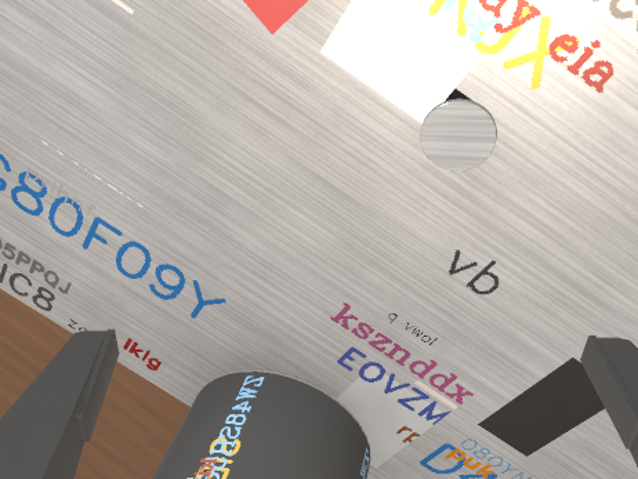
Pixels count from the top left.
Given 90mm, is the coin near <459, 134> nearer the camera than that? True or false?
false
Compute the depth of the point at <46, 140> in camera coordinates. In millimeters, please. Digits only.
211
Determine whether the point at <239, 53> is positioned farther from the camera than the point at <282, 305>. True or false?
false
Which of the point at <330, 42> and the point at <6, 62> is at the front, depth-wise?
point at <330, 42>
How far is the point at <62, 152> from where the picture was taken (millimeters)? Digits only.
212
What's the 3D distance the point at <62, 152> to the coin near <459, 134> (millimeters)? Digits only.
126
